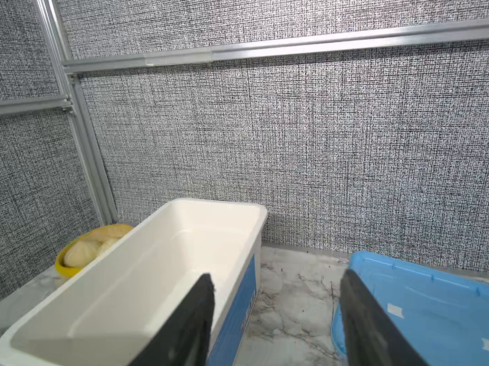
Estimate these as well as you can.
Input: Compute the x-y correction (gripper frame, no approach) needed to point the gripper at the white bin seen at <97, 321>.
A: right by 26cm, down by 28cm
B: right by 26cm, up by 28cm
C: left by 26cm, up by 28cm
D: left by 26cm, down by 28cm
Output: D: left by 26cm, down by 28cm
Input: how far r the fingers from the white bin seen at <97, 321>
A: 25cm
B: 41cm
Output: B: 41cm
